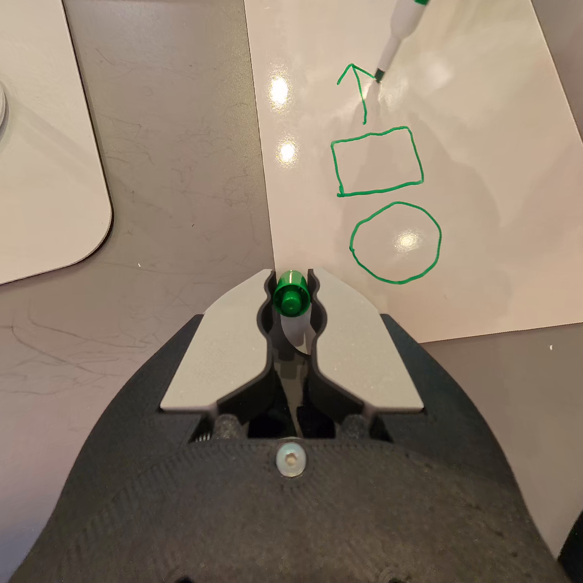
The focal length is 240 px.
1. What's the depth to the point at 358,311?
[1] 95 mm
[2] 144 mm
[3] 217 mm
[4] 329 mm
[1] 95 mm
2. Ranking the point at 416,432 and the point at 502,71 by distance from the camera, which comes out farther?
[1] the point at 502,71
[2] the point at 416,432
[1] the point at 502,71
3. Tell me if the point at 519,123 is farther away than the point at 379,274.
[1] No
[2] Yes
[2] Yes
